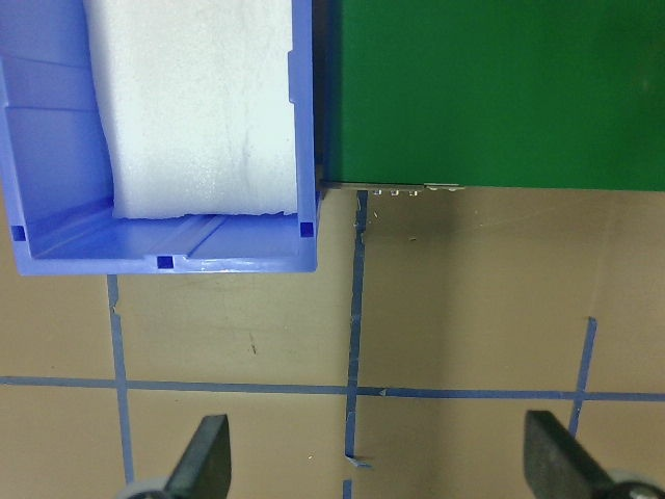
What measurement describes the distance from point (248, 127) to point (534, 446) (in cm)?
33.1

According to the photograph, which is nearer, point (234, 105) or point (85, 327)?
point (234, 105)

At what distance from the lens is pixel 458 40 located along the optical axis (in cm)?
34.6

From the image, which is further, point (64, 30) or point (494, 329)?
point (494, 329)

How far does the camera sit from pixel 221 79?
38.7 cm

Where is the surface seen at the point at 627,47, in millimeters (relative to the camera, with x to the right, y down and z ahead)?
(211, -148, 347)

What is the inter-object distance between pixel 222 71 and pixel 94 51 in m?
0.102

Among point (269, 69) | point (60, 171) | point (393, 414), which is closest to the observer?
point (60, 171)

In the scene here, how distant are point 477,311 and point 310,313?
16.7 centimetres

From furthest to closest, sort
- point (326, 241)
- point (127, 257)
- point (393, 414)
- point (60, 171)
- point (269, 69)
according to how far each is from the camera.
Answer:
point (393, 414), point (326, 241), point (269, 69), point (60, 171), point (127, 257)

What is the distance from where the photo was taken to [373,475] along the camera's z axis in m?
0.534

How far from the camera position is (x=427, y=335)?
1.604 ft

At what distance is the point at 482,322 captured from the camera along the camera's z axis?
486 millimetres

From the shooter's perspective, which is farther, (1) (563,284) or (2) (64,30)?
(1) (563,284)

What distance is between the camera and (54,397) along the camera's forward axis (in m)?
0.506

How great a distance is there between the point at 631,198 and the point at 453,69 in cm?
23.3

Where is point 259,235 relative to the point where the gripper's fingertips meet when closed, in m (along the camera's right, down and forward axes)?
(-0.071, -0.070, 0.211)

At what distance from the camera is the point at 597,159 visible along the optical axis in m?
0.368

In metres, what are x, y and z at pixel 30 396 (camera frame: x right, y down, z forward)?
(-0.321, 0.153, 0.505)

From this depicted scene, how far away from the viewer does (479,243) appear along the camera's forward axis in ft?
1.521

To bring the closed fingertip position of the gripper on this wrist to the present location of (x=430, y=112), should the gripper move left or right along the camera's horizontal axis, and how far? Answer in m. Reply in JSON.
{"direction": "right", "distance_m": 0.058}

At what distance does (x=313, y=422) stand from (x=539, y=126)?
363 millimetres

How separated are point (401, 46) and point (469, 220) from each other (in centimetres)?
18.1

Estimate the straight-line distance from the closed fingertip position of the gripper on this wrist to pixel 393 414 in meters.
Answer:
0.375

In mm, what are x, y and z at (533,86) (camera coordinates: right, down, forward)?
(146, -121, 354)

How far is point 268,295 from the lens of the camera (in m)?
0.477

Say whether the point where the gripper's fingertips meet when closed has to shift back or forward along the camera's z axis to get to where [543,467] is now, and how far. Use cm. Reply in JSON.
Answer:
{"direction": "back", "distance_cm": 3.0}
